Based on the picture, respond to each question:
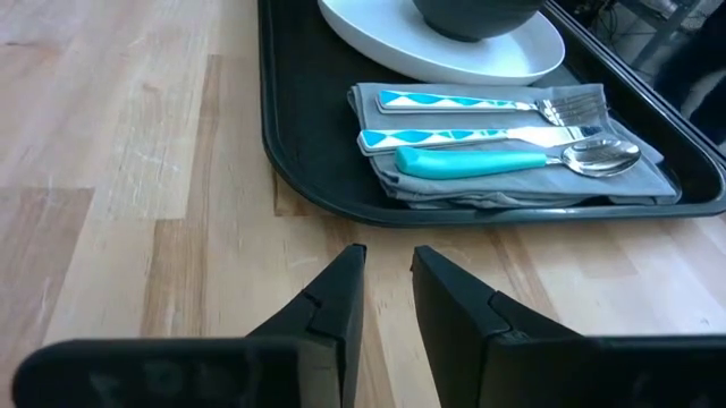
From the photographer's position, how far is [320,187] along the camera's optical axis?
0.211 m

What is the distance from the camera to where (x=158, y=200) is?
18.6 cm

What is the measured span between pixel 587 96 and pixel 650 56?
341.1 cm

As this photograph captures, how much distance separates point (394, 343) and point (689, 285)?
0.200 meters

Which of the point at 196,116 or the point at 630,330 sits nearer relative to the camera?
the point at 630,330

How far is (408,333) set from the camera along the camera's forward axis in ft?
0.555

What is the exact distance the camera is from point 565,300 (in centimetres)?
20.0

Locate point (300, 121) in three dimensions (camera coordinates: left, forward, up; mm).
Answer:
(41, 245, 55)

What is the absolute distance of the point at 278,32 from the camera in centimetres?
31.3

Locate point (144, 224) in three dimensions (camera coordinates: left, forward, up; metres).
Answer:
(0.104, 0.176, -0.010)

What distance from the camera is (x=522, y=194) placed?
21.8cm

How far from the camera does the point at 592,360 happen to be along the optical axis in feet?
0.126

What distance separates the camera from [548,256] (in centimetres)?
21.8

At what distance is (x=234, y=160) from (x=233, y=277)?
0.076 metres

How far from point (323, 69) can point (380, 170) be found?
12.9 cm

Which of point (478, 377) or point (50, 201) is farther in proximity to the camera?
point (50, 201)

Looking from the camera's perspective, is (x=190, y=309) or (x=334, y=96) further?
(x=334, y=96)
